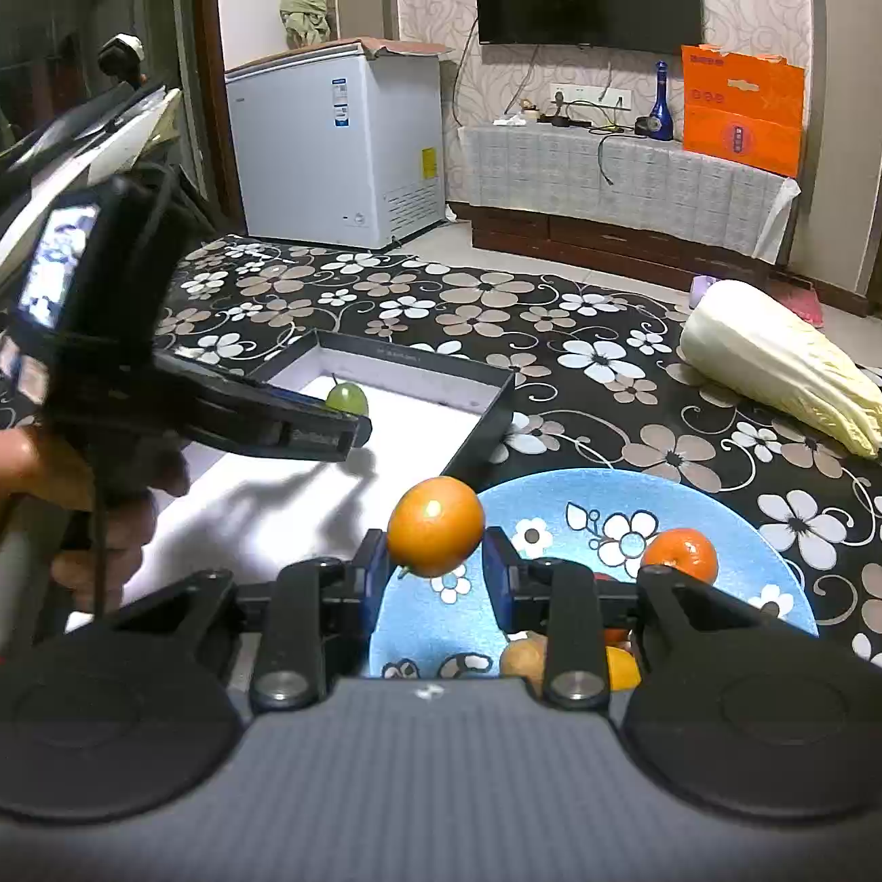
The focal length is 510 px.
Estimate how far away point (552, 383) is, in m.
0.397
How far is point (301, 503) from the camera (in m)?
0.304
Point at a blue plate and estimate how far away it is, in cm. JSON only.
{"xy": [594, 519], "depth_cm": 26.5}
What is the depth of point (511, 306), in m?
0.512
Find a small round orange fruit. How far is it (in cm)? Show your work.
Pixel: (436, 525)
Edges: (410, 571), (461, 482)
Size in the image = sqrt((461 - 410)^2 + (571 - 482)^2) = 103 px
True size: about 2.9 cm
Distance from the camera = focal length * true size / size in the image = 510 * 2.9 / 103 = 14.4 cm
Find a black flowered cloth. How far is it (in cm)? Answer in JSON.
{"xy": [726, 445], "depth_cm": 32.7}
